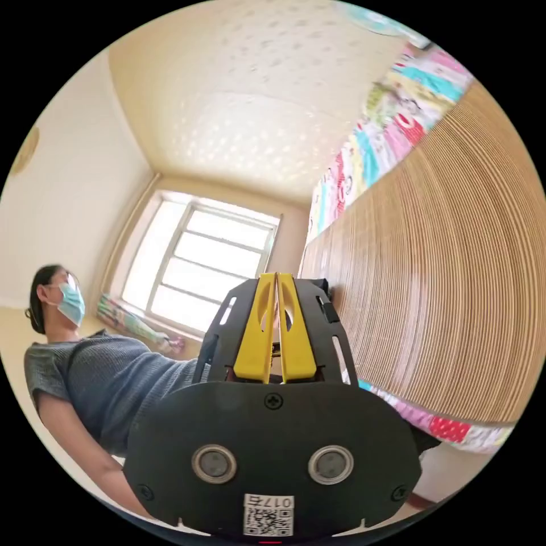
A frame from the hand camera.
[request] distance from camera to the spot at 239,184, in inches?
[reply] 72.6in
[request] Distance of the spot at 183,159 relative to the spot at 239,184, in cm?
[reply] 84.1cm
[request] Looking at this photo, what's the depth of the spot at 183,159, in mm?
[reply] 1515mm
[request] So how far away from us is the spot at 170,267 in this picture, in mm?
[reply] 1922mm
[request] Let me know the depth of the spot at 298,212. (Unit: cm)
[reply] 195.8cm
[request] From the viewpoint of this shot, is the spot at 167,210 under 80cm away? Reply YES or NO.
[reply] NO
